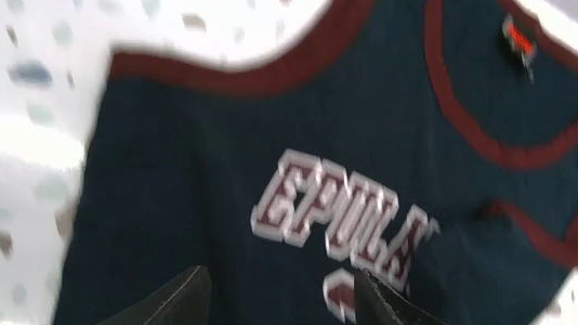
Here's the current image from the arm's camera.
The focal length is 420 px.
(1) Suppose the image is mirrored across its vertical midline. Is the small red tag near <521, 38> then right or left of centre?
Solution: Left
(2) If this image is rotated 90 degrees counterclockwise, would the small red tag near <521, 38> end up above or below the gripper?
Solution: Above
